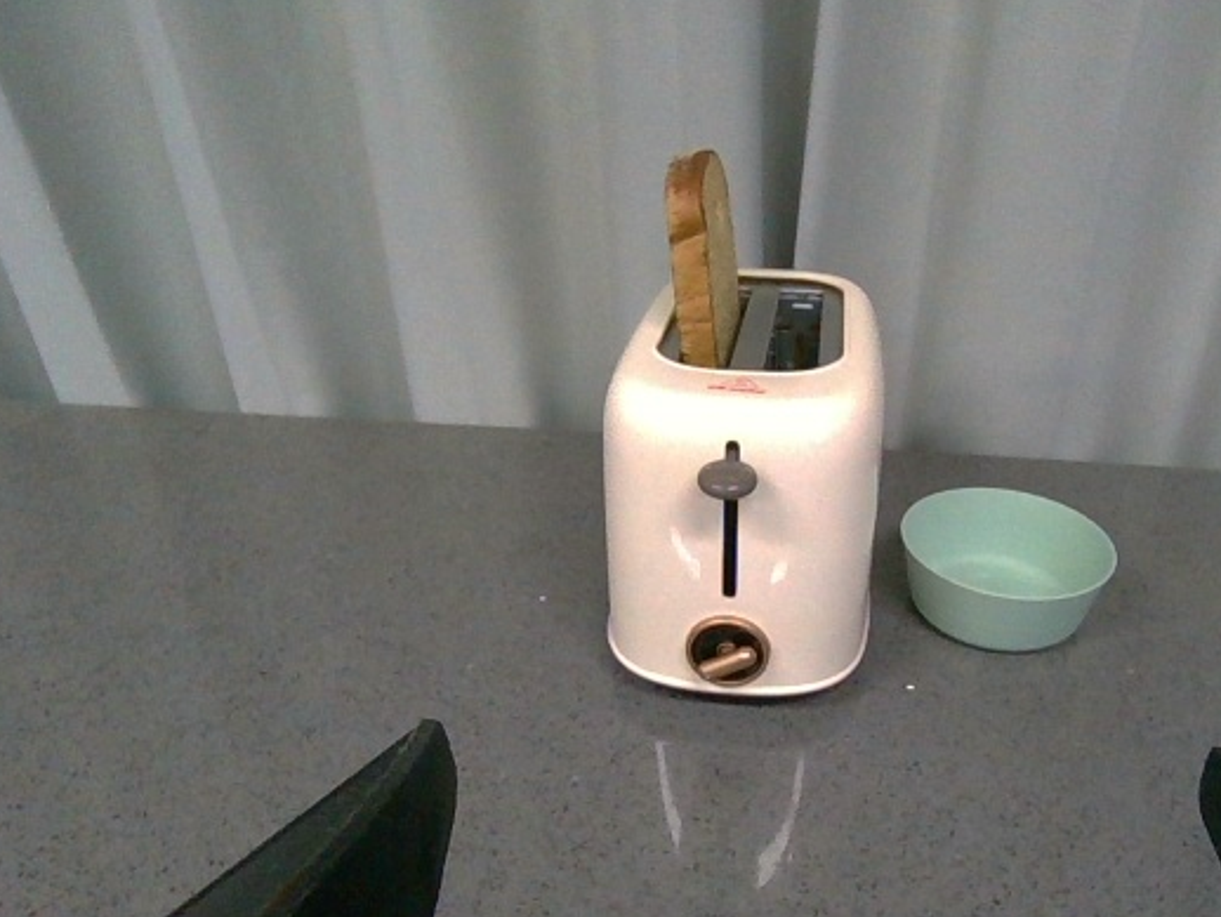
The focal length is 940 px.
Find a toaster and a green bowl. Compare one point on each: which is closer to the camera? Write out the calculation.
Toaster: pixel (741, 467), depth: about 38.2 cm
Green bowl: pixel (1007, 566), depth: about 58.5 cm
Depths: 38.2 < 58.5
Answer: toaster
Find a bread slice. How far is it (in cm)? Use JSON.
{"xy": [698, 218], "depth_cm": 42.6}
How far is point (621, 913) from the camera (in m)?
0.37
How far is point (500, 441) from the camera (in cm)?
74.3
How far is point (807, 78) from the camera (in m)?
0.60
